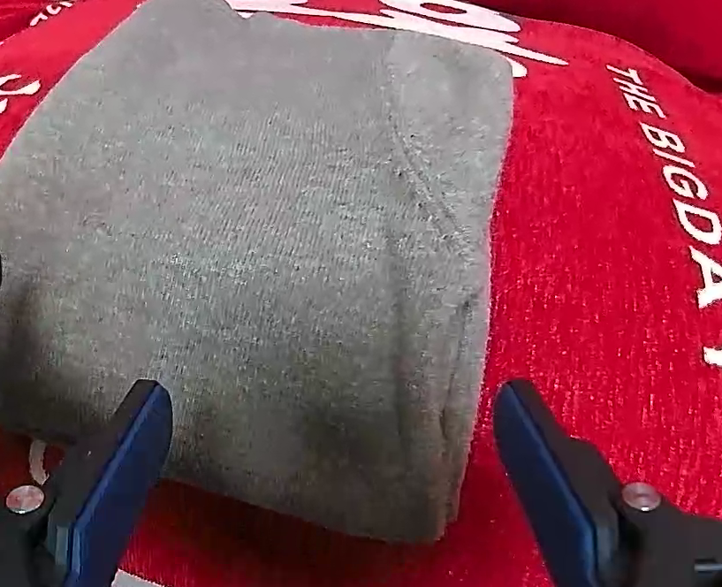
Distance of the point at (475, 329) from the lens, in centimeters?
About 16.5 cm
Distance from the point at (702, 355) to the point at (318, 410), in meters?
About 0.177 m
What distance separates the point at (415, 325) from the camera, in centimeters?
About 16.3 cm
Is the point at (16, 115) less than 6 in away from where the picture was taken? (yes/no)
No
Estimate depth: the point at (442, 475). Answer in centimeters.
About 15.1 cm
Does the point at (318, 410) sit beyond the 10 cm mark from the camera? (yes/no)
Yes
